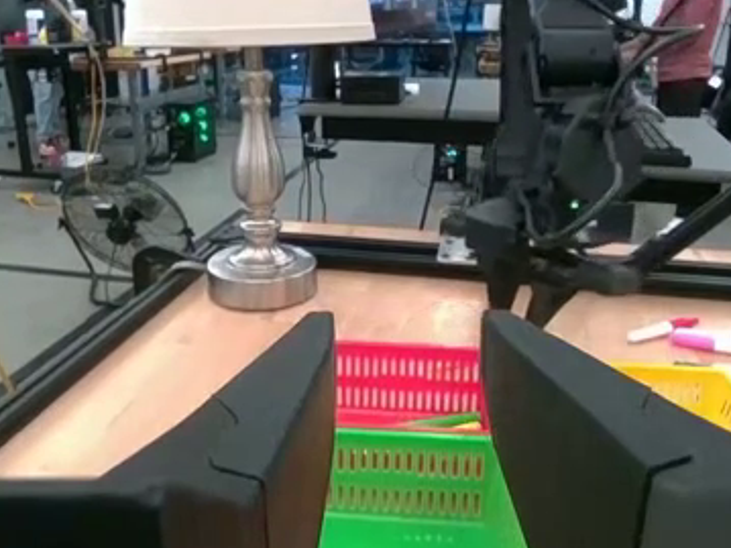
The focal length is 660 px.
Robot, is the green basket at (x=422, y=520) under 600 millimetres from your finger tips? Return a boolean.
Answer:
True
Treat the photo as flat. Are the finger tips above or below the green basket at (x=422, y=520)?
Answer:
Above
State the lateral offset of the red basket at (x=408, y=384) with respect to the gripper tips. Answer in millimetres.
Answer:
Right by 44 millimetres
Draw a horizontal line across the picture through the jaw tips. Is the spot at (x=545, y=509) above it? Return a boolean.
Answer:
False
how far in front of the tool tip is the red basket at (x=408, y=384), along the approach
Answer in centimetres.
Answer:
36 centimetres
